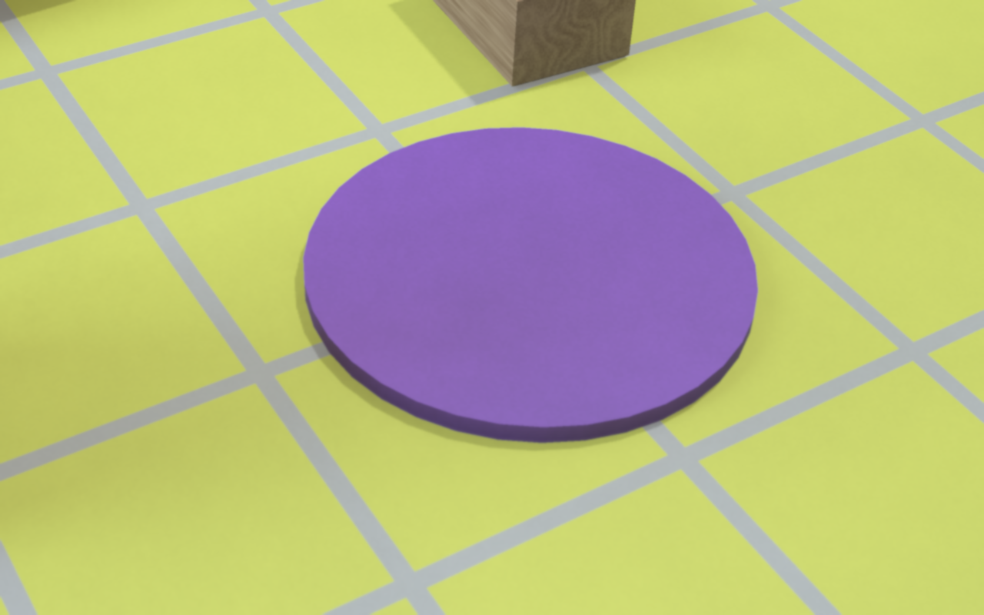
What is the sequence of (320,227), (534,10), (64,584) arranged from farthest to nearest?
(534,10), (320,227), (64,584)

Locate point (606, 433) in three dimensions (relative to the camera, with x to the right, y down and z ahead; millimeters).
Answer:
(20, 21, 266)

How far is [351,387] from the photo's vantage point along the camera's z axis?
0.27 meters

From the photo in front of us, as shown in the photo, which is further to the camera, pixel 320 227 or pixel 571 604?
pixel 320 227

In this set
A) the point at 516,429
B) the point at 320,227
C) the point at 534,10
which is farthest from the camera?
the point at 534,10

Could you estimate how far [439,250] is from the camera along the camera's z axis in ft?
0.96

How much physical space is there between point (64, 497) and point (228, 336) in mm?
44

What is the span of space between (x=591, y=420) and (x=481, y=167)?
0.235ft

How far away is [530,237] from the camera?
29.8cm

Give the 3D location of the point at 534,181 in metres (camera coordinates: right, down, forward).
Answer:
(0.009, -0.025, 0.311)

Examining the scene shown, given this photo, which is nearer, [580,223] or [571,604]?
[571,604]

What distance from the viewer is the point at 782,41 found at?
1.185 ft

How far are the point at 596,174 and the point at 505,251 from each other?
0.03 metres

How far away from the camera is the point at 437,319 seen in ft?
0.92

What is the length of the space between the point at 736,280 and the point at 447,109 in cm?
8.0

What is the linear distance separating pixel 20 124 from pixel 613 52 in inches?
5.09

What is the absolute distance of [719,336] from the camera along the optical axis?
280 mm

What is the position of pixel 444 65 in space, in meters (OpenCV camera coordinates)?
(-0.011, -0.054, 0.347)

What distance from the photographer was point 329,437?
26.3cm

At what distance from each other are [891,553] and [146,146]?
169mm

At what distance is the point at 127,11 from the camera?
0.36 meters

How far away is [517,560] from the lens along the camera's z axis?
0.25 metres
